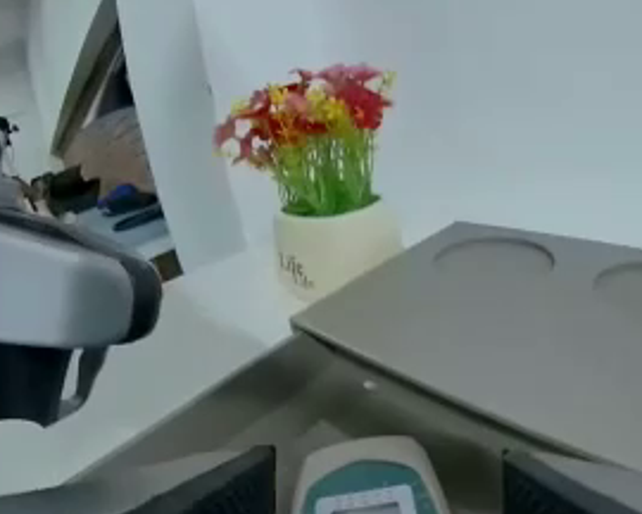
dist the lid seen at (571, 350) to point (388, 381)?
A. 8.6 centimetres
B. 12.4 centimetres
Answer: A.
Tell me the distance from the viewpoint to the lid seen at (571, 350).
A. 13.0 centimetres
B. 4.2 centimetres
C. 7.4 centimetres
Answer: A.
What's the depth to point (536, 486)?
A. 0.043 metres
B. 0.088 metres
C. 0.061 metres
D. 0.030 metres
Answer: C.
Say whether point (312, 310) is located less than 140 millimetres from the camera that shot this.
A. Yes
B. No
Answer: B.
